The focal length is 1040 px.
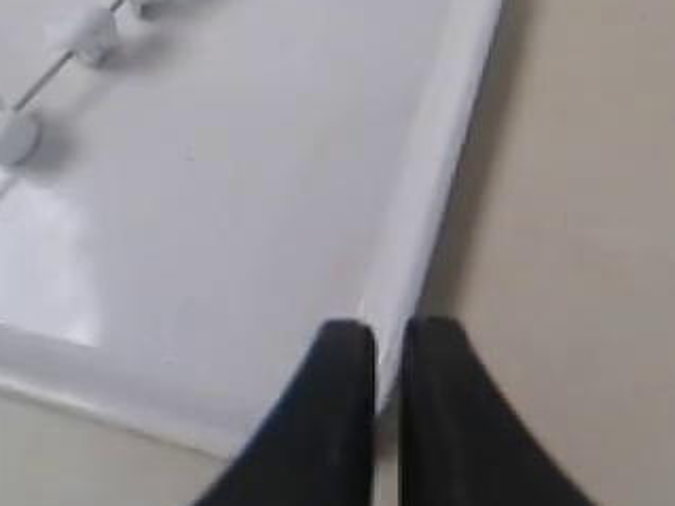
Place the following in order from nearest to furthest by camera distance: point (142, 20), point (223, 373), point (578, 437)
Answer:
point (578, 437) → point (223, 373) → point (142, 20)

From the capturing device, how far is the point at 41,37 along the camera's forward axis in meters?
0.385

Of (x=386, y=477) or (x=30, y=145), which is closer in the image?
(x=386, y=477)

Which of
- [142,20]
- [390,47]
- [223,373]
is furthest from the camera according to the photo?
[142,20]

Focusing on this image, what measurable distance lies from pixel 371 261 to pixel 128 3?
0.462 ft

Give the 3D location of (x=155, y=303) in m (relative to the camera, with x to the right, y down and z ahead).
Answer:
(-0.057, 0.015, 0.337)

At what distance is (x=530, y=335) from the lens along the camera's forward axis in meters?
0.304

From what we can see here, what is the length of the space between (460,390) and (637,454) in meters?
0.204

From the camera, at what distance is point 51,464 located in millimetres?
330

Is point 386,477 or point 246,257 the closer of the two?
point 386,477

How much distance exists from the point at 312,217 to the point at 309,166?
0.059 feet

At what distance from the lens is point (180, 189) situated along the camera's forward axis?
1.145 ft

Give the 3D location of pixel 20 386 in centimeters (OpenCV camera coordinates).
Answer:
(-9.6, 3.9, 33.2)

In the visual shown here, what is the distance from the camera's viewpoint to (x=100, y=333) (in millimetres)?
339

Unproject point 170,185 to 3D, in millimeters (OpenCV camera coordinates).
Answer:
(-56, -23, 350)

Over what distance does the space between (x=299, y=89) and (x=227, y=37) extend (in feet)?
0.120

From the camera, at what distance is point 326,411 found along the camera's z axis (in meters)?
0.096

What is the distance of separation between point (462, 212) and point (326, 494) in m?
0.244

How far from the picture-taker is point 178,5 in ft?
1.232

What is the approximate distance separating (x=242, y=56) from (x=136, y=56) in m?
0.040

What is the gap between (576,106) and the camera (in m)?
0.325

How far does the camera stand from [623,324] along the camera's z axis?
11.75 inches

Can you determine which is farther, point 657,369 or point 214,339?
point 214,339
